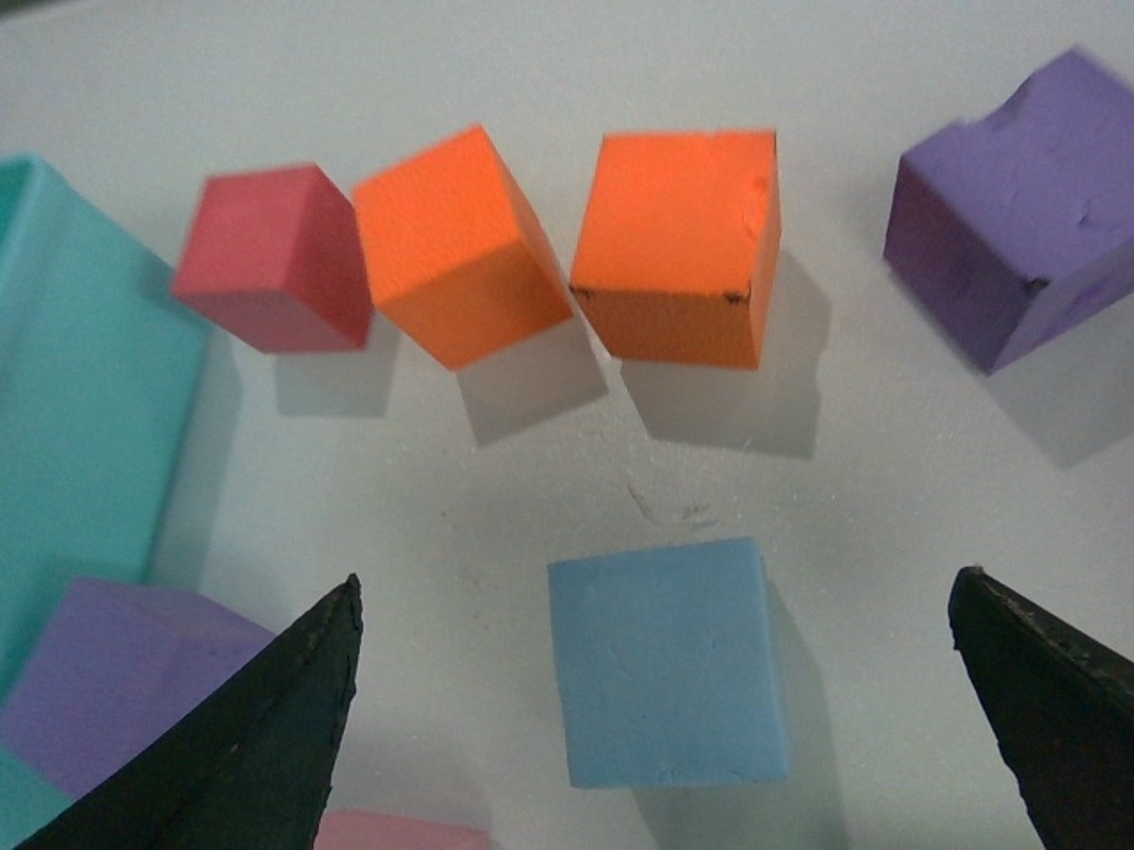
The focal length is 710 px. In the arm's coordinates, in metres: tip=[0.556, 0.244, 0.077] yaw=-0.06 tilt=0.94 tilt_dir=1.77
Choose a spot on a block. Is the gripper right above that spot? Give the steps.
Block: at (660, 629)
Where the gripper would land: (711, 645)
Offset right in the image ≈ -0.013 m
Offset up in the image ≈ 0.004 m
Image right, in the arm's axes = (cos(yaw), sin(yaw)) = (cos(-0.06), sin(-0.06)) = (0.998, -0.060)
Image up, in the arm's axes = (-sin(yaw), cos(yaw)) = (0.060, 0.998)
Move = offset right · image right + offset up · image up = -0.013 · (0.998, -0.060) + 0.004 · (0.060, 0.998) = (-0.013, 0.005) m
Target = tip + move = (0.556, 0.244) + (-0.013, 0.005) = (0.543, 0.249) m
Distance to move = √((-0.013)² + 0.005²) = 0.014 m
Lined up (within 0.02 m)? 0.014 < 0.02, so yes
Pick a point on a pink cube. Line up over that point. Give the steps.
Pink cube: at (273, 270)
Where the gripper would land: (711, 645)
Offset right in the image ≈ -0.167 m
Offset up in the image ≈ 0.147 m
Image right, in the arm's axes = (cos(yaw), sin(yaw)) = (cos(-0.06), sin(-0.06)) = (0.998, -0.060)
Image up, in the arm's axes = (-sin(yaw), cos(yaw)) = (0.060, 0.998)
Move = offset right · image right + offset up · image up = -0.167 · (0.998, -0.060) + 0.147 · (0.060, 0.998) = (-0.158, 0.157) m
Target = tip + move = (0.556, 0.244) + (-0.158, 0.157) = (0.398, 0.401) m
Distance to move = √((-0.158)² + 0.157²) = 0.223 m
Lined up to begin with (within 0.02 m)? 0.223 ≥ 0.02, so no
